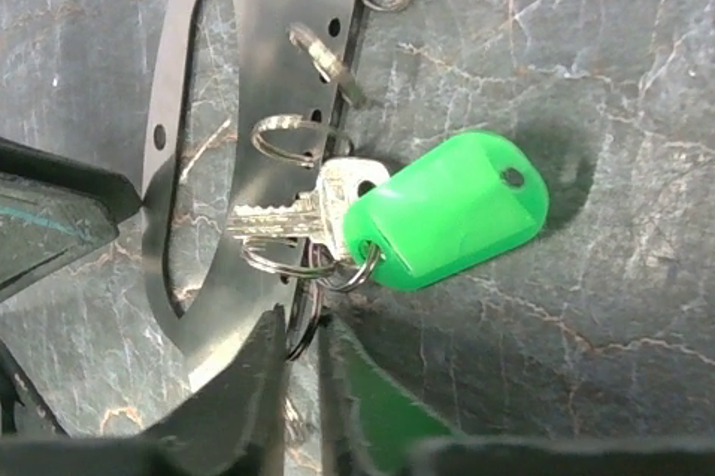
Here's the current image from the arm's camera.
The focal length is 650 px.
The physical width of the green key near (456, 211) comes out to 0.02 metres.
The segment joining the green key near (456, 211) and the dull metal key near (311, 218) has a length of 0.05 metres.
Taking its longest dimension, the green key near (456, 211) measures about 0.03 metres.
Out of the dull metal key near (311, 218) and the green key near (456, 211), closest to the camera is the green key.
